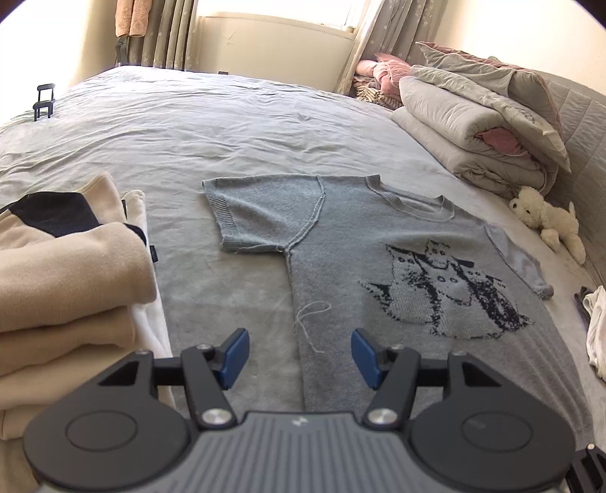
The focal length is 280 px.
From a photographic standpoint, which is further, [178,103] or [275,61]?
[275,61]

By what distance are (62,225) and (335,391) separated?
28.1cm

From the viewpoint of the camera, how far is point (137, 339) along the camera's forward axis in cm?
14.6

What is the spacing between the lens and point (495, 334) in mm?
276

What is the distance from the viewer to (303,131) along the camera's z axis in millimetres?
633

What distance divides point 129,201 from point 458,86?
3.436 ft

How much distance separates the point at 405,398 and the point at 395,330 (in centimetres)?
20.0

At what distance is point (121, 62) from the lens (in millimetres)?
1531

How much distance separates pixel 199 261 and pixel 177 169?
20.1 centimetres

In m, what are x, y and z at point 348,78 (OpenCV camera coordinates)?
(0.397, -1.520, 1.893)

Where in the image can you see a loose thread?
[299, 318]

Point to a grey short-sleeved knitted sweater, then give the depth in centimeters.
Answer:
(378,288), 28.9 centimeters

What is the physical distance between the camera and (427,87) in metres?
0.86

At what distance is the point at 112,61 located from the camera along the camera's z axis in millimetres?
1474

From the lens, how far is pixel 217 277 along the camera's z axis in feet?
0.83

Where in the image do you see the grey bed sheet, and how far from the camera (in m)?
[235,124], 0.579 m

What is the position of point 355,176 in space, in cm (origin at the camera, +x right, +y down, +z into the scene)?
(10.5, -17.1, 50.6)

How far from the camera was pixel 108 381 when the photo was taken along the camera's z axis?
0.07m

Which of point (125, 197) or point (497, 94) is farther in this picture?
point (497, 94)

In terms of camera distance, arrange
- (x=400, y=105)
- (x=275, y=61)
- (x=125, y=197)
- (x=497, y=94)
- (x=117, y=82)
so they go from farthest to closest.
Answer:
(x=275, y=61) > (x=400, y=105) > (x=117, y=82) > (x=497, y=94) > (x=125, y=197)
